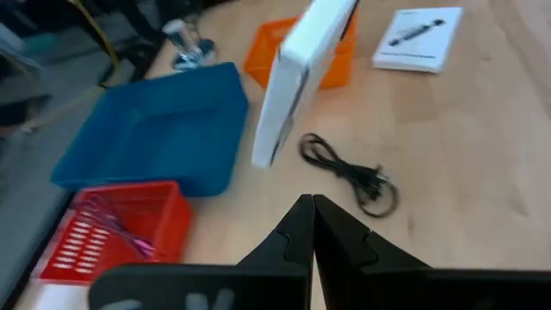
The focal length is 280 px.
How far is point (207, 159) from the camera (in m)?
0.395
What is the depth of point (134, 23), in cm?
245.5
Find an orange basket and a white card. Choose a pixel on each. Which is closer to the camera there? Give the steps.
Orange basket: pixel (272, 31), depth ≈ 44.6 cm
White card: pixel (416, 42), depth ≈ 37.0 cm
Depths: 37.0 < 44.6
Closer to the camera: white card
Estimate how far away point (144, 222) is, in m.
0.361
